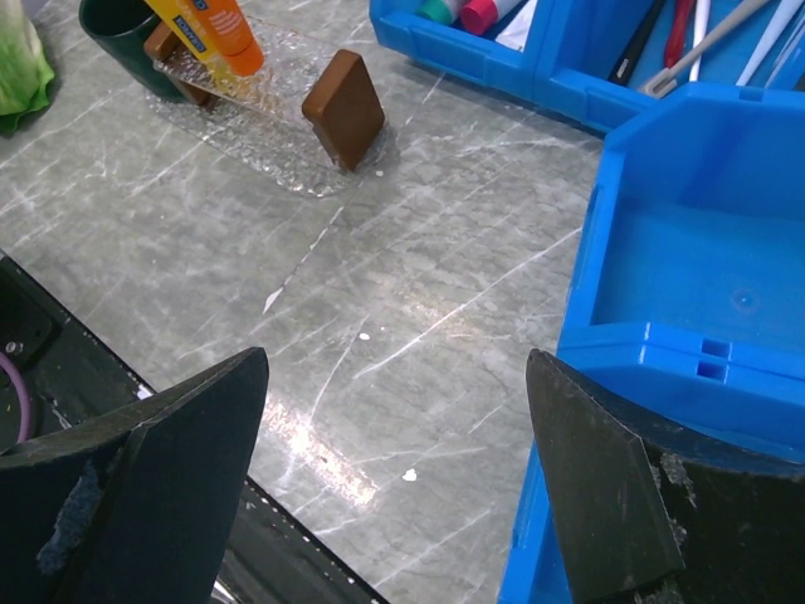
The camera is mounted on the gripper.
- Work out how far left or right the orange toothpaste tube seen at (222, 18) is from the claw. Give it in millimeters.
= 134 left
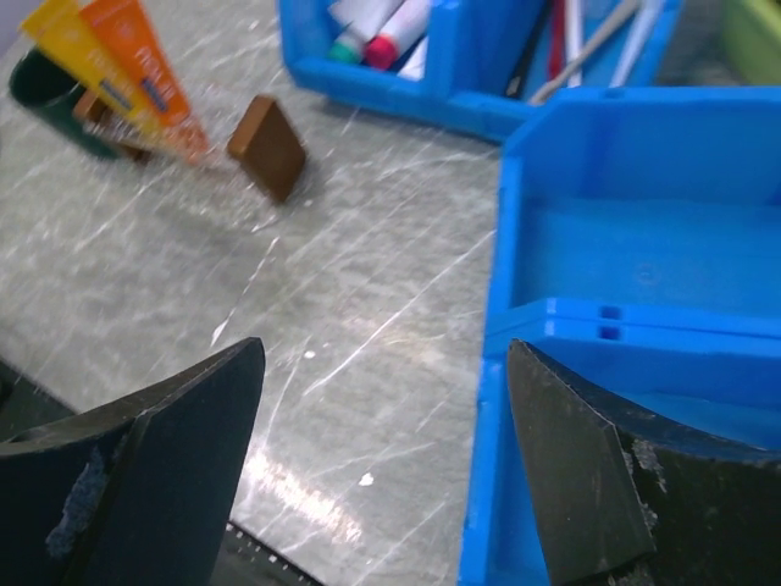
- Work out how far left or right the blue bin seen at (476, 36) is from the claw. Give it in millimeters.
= 65 right
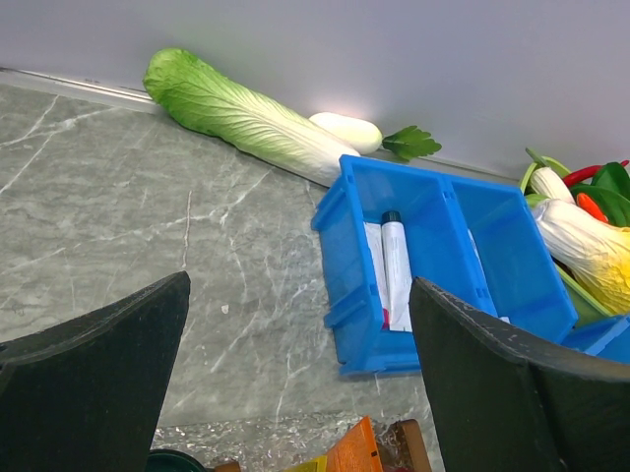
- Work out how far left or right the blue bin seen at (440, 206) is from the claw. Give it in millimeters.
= 167 right
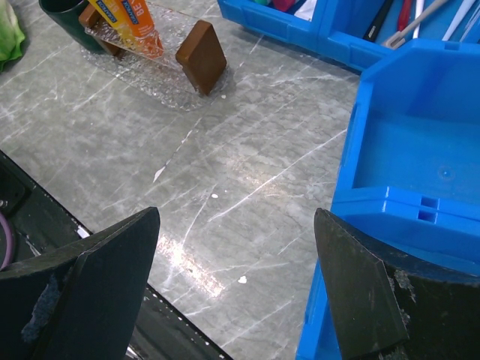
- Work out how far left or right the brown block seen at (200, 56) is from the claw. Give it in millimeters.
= 52 left
